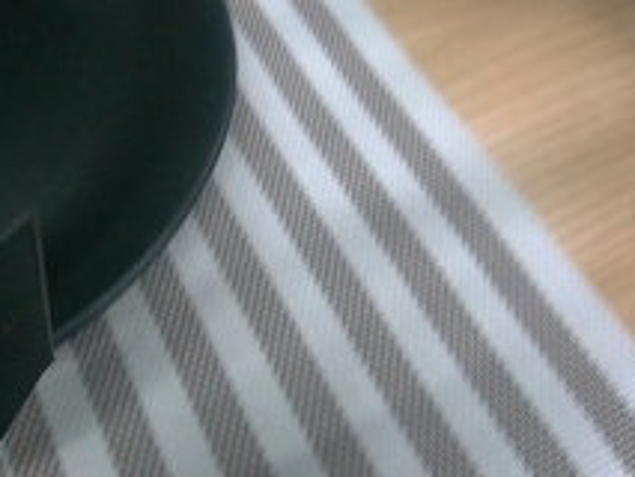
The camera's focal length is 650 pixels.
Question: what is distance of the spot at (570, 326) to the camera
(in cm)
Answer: About 18.6 centimetres.

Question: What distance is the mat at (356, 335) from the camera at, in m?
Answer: About 0.180 metres.

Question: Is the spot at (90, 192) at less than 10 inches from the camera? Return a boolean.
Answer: true

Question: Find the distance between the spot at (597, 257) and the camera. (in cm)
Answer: Roughly 19.8 centimetres.

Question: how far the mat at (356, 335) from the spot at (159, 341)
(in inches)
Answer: Approximately 2.1 inches.

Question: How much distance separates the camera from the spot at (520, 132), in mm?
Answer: Looks like 218 millimetres.

